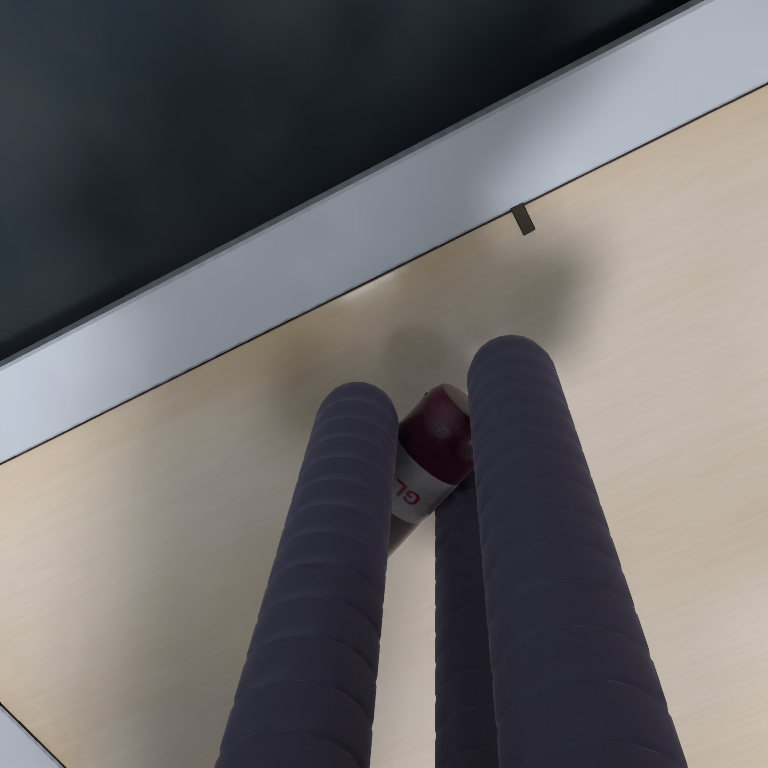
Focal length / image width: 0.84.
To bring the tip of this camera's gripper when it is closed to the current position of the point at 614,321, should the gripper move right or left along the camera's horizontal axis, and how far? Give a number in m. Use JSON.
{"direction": "right", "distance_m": 0.050}

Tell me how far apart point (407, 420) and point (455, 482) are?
16 millimetres

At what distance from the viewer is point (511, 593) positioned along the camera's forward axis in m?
0.073

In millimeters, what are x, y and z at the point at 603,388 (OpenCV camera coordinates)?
(63, 1, 186)

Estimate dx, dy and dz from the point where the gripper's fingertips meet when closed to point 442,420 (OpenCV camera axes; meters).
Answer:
(-0.002, 0.000, -0.015)

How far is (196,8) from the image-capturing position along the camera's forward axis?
0.535ft

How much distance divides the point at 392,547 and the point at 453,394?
35 mm

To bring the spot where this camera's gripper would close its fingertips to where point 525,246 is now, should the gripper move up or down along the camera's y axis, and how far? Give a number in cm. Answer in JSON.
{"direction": "up", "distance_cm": 4.3}

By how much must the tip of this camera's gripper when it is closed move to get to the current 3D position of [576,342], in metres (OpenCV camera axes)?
(0.040, -0.018, 0.040)

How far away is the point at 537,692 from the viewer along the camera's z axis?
0.061 metres

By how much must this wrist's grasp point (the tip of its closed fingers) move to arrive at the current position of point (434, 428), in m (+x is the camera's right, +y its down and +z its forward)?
(-0.004, 0.002, -0.014)

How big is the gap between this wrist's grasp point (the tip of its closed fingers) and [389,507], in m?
0.037

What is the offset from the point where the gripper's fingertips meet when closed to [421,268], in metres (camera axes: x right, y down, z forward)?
(-0.004, -0.037, 0.030)

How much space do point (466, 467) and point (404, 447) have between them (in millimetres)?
13

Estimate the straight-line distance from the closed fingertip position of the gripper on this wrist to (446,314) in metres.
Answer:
0.044

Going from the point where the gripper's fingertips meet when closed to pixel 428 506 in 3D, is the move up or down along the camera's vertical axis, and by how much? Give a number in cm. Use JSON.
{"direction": "down", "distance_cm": 1.8}

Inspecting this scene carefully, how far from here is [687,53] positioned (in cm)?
15.3

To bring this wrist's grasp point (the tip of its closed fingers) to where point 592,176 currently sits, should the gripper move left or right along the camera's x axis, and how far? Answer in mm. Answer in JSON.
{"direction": "right", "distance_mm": 39}

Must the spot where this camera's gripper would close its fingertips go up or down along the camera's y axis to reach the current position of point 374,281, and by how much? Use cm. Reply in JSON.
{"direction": "up", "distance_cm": 3.4}

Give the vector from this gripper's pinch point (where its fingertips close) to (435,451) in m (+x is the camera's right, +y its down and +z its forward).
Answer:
(-0.003, 0.006, -0.014)
